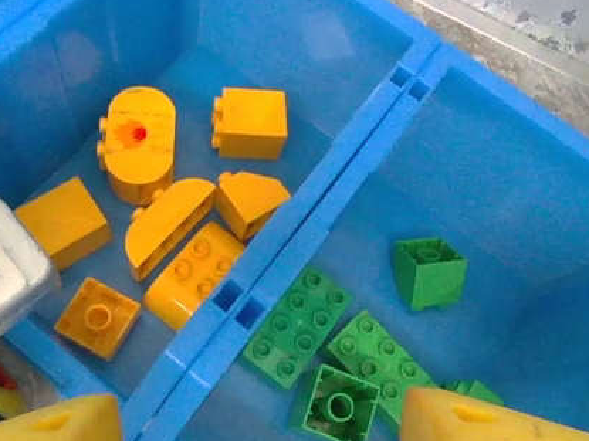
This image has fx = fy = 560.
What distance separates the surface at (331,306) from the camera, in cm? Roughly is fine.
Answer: 31 cm
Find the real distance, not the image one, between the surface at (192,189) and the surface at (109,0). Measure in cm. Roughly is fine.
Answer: 11 cm
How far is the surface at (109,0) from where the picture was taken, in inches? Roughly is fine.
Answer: 11 in
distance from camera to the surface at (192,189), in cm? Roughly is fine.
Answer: 30 cm
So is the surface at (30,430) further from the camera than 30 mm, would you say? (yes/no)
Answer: Yes
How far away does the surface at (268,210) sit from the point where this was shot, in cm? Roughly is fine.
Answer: 31 cm
